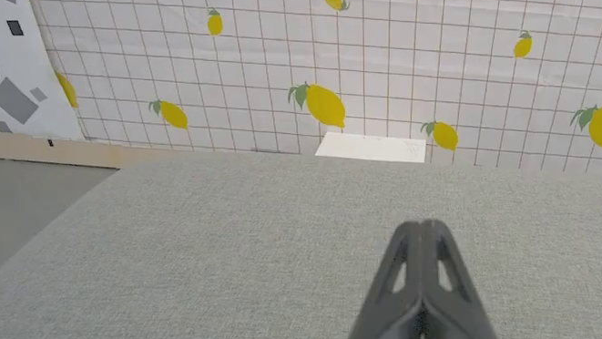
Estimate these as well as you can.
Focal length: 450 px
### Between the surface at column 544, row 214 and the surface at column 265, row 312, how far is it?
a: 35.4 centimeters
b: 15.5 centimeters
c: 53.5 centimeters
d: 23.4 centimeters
d

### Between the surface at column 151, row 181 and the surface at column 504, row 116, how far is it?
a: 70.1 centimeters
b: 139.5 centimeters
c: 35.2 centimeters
a

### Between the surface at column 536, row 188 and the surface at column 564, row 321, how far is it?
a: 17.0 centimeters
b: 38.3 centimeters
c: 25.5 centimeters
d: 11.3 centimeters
a

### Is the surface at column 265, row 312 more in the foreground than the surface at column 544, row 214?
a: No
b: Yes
b

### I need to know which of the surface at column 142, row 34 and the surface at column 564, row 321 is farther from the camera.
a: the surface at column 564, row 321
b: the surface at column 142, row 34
b

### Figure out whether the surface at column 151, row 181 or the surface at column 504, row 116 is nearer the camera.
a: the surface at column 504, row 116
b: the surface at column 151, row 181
b

